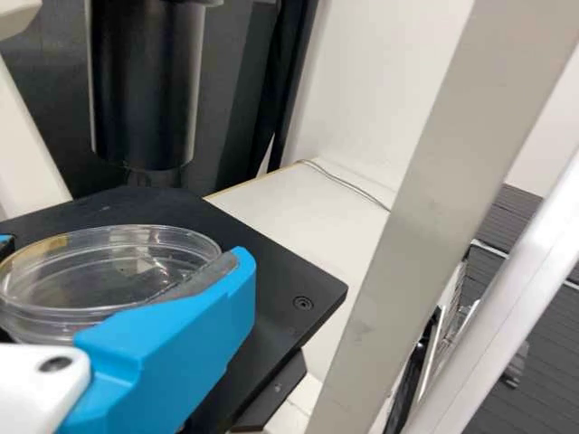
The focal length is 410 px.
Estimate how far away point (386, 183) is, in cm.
90.3
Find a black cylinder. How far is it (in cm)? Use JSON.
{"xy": [146, 42], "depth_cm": 15.1}
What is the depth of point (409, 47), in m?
0.796
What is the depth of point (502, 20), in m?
0.087
